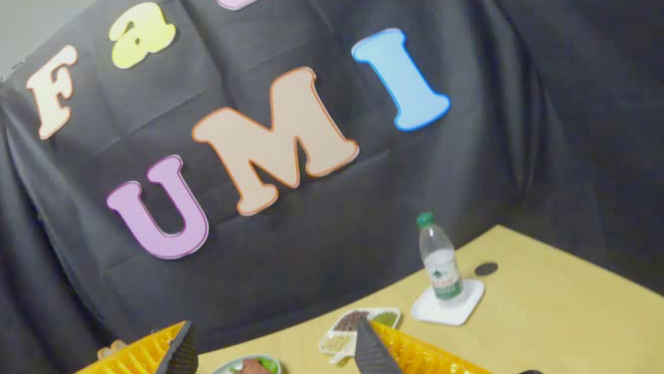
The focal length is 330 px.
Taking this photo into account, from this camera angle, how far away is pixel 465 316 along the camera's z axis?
20.97 inches

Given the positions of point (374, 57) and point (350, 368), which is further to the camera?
point (374, 57)

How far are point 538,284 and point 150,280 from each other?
974 millimetres

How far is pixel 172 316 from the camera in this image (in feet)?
2.669

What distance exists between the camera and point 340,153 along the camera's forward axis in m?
0.777

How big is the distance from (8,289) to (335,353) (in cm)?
104.9

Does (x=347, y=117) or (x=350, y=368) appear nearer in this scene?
(x=350, y=368)

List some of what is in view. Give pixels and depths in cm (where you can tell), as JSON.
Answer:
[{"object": "white coaster", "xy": [448, 313], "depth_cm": 56.7}, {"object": "water bottle", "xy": [440, 263]}, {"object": "divided snack dish", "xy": [349, 324], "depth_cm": 65.9}]

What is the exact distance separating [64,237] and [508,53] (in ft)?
4.764

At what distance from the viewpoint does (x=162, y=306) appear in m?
0.807

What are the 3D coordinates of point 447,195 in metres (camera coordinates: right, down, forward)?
(0.298, 0.021, 0.797)

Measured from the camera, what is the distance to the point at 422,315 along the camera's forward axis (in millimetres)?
599

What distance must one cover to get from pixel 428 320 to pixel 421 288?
0.153 m

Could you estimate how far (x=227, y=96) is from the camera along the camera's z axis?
2.415ft

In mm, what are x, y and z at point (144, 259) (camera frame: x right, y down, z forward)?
(-520, 231, 783)

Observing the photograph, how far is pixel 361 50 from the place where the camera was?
74.4cm

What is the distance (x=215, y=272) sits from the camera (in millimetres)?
801
